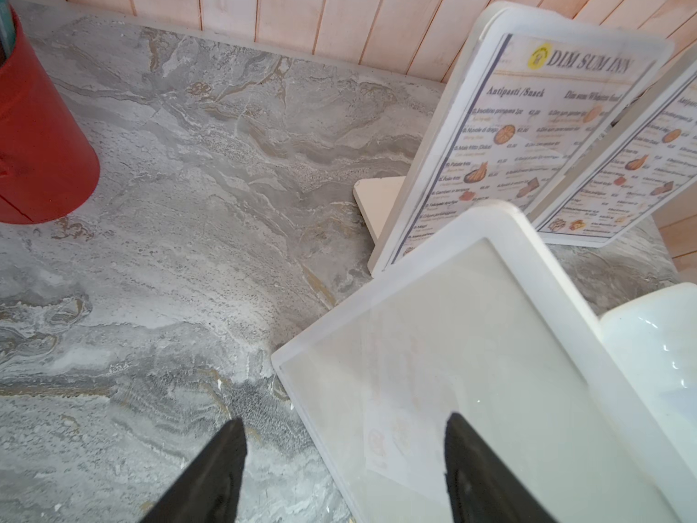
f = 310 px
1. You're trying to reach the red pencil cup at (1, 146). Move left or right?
Left, that's it.
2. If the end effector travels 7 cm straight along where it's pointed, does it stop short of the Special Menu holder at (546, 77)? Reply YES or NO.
YES
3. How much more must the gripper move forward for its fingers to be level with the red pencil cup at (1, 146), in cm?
That'd be 12.6 cm.
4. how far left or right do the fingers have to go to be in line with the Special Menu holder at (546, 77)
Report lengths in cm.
Roughly 12.3 cm to the right for the Special Menu holder at (546, 77).
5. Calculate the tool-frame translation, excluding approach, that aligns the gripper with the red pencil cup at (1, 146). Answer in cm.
In the gripper's own frame, pointing the fingers straight at the red pencil cup at (1, 146) calls for a shift of 20.1 cm to the left and 5.9 cm up.
